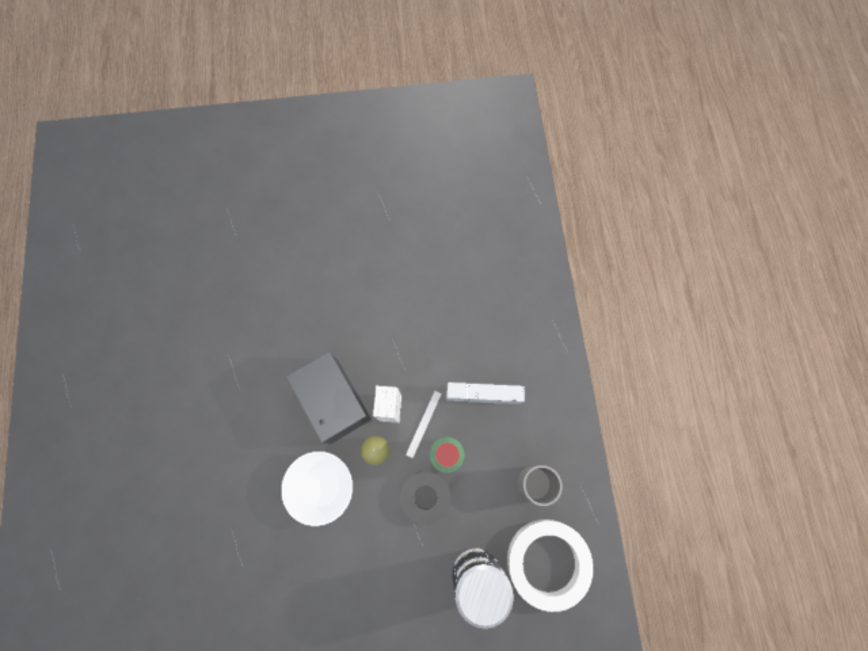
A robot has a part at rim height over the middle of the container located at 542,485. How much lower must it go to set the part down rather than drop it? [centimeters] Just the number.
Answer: 5.8
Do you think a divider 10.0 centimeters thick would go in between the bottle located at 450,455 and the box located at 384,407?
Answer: No
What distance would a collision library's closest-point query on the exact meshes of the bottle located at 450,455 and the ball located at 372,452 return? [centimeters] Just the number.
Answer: 5.7
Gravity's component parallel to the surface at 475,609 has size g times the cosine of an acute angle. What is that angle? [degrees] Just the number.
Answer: 90
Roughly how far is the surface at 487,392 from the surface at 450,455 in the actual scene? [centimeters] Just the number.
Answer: 11.9
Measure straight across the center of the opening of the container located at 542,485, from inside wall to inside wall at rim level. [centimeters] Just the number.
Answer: 4.5
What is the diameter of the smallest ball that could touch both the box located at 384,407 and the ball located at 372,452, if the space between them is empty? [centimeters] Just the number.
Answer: 2.2
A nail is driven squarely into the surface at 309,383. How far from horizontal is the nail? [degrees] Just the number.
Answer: 90
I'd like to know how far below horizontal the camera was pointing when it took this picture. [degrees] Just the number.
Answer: 76
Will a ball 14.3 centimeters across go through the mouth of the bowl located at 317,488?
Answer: No
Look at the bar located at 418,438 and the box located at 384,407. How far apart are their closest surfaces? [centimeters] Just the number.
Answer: 2.9
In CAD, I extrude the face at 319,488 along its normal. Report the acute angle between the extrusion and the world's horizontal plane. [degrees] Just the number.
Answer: 90
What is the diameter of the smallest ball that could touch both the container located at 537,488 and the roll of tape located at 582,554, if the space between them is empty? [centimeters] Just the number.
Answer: 2.5
